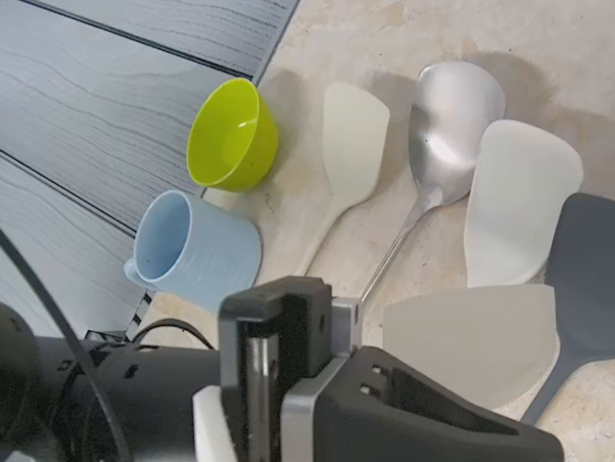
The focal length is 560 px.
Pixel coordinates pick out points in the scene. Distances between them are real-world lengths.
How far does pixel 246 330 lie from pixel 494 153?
0.313 meters

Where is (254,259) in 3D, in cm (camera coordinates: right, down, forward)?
(-5.0, 3.3, 61.4)

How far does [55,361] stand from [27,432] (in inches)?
0.86

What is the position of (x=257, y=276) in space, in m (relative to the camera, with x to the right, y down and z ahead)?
(-0.048, 0.050, 0.619)

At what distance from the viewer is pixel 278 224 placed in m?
0.623

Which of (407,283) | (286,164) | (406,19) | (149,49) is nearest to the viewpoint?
(407,283)

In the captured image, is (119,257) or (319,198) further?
(119,257)

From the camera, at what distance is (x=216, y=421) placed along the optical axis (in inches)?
5.64

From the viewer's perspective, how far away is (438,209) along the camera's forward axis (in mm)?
483

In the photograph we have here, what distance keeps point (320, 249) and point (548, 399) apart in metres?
0.274

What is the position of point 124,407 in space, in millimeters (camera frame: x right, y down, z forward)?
(-54, 51, 177)

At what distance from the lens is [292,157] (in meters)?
0.642

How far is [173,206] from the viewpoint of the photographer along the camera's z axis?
0.621 m

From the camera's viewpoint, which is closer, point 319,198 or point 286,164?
point 319,198

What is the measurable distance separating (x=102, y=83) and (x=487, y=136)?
1.545 ft

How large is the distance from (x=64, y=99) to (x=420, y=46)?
0.398m

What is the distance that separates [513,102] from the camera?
0.468 meters

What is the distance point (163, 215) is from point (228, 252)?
8.2cm

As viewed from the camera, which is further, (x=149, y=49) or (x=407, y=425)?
(x=149, y=49)

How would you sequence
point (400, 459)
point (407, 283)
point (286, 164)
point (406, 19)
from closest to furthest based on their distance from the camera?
1. point (400, 459)
2. point (407, 283)
3. point (406, 19)
4. point (286, 164)

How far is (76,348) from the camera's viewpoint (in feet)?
0.611

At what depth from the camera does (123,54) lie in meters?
0.726

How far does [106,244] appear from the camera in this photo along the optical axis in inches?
30.67
